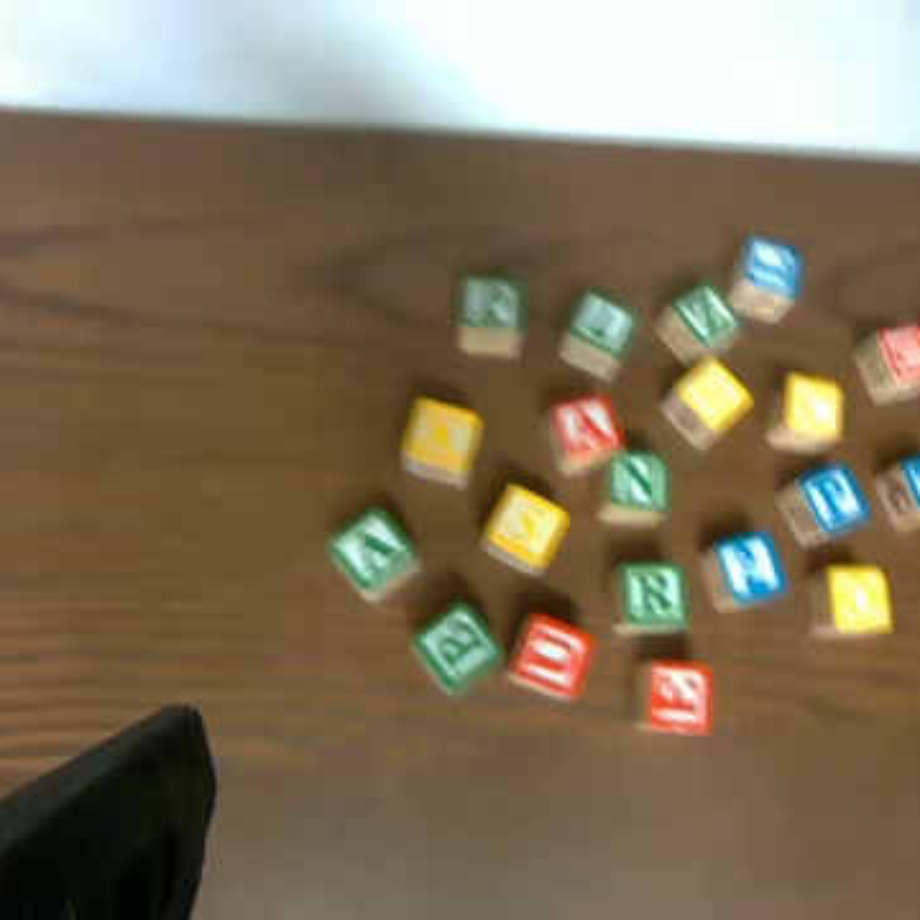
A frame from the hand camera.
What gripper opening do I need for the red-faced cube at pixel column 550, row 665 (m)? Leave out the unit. 0.035
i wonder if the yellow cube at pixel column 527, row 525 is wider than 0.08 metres No.
